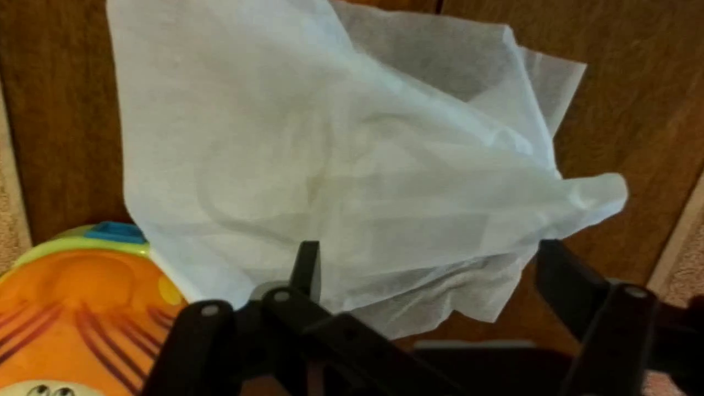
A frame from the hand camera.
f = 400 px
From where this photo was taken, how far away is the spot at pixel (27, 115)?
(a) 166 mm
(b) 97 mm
(a) 166 mm
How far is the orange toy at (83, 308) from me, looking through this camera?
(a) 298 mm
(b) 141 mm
(b) 141 mm
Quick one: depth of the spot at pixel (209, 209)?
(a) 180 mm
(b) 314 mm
(a) 180 mm
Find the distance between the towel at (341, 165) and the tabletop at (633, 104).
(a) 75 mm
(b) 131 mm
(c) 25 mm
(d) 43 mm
(b) 131 mm
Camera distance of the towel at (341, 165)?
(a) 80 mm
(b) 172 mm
(b) 172 mm
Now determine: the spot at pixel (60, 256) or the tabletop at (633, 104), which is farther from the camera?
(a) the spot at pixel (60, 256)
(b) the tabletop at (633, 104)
(b) the tabletop at (633, 104)
